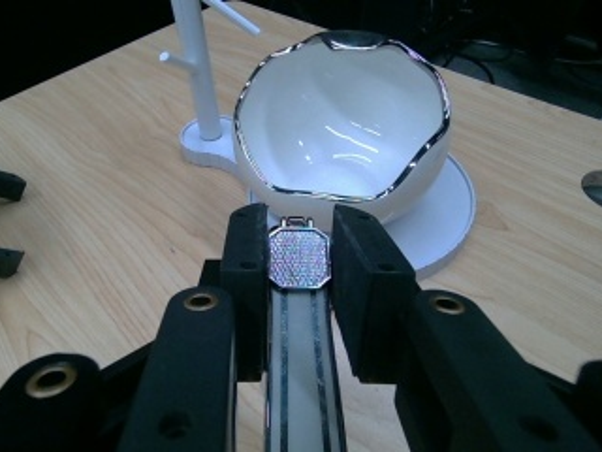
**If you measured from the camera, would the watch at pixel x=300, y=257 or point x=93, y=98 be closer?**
the watch at pixel x=300, y=257

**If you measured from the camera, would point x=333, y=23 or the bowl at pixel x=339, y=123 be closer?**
the bowl at pixel x=339, y=123

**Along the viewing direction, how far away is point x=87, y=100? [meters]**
0.438 m

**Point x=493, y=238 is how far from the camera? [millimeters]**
301 mm

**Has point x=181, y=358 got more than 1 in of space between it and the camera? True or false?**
true

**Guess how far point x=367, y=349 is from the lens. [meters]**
0.081 m

